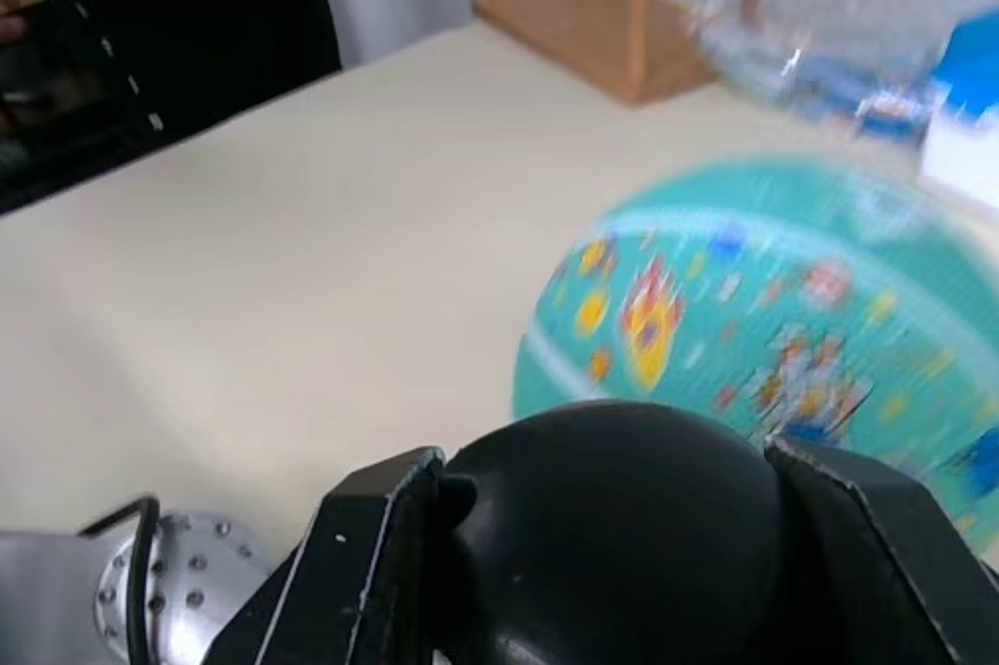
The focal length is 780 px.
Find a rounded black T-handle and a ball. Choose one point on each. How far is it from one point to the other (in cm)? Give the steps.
Rounded black T-handle: at (616, 610), depth ≈ 7.4 cm
Ball: at (806, 300), depth ≈ 22.3 cm
Offset in the image plane ≈ 9.0 cm
Depth offset = 22.3 − 7.4 = 14.9 cm
Distance = √(offset in the image plane² + depth offset²) = √(9.0² + 14.9²) = 17.4 cm
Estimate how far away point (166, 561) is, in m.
0.261
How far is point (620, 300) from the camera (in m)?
0.246
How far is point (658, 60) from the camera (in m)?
0.653
